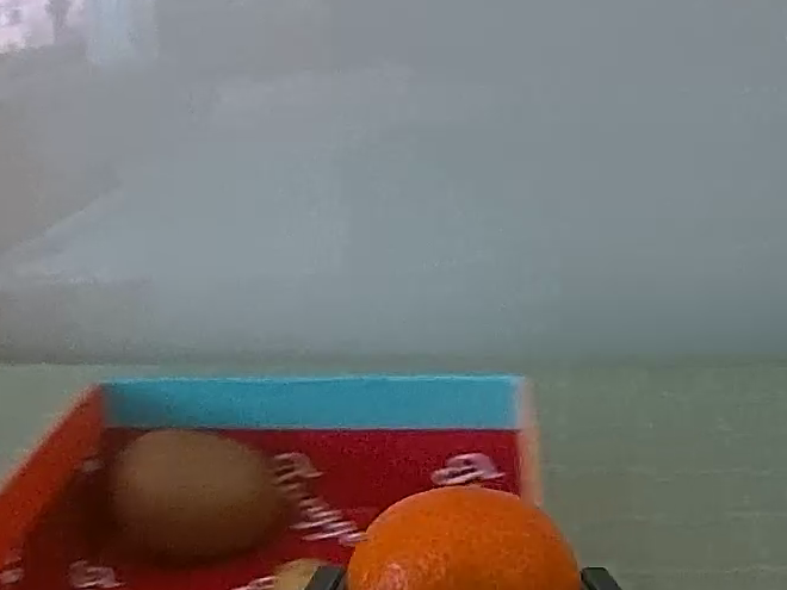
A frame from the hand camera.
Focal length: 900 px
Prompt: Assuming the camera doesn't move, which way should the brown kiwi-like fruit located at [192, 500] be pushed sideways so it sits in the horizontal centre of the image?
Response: right

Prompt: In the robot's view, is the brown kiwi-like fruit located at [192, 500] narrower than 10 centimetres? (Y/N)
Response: Y

